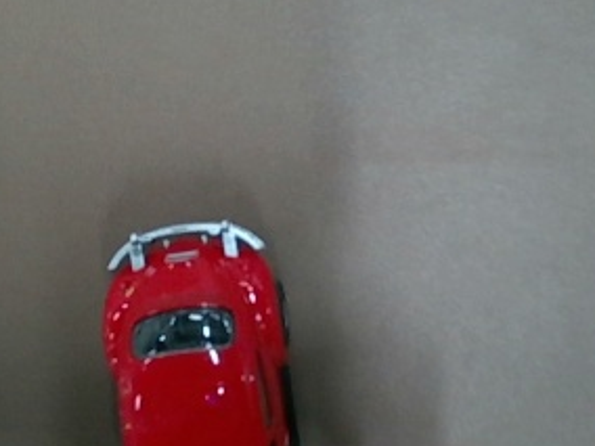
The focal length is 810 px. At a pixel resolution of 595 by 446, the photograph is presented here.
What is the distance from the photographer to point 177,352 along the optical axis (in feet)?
0.606

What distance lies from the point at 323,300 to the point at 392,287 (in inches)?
0.74

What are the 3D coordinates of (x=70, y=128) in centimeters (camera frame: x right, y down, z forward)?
(-6.1, -2.5, 21.7)

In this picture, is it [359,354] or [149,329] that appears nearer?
[149,329]

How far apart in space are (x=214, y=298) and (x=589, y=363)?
4.10 inches

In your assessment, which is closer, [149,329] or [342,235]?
[149,329]

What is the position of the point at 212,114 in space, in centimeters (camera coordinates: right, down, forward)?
(-2.3, -2.8, 21.6)

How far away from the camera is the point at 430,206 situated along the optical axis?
0.217m

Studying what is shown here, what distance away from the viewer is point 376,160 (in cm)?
21.7

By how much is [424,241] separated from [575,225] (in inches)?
1.56

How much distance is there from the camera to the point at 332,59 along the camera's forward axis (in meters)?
0.216

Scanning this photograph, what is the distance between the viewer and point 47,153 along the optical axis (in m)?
0.217

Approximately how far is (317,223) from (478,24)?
0.066m

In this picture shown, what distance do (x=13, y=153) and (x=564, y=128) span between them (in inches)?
5.74

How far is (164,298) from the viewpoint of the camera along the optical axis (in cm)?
19.0

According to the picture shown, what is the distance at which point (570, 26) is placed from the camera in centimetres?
21.5

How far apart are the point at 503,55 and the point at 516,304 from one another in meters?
0.065

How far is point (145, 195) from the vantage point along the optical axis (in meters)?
0.217

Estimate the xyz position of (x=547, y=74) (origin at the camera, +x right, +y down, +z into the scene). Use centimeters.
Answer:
(6.4, -3.8, 21.6)

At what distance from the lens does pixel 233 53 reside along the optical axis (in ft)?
0.708

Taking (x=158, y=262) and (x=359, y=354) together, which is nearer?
(x=158, y=262)
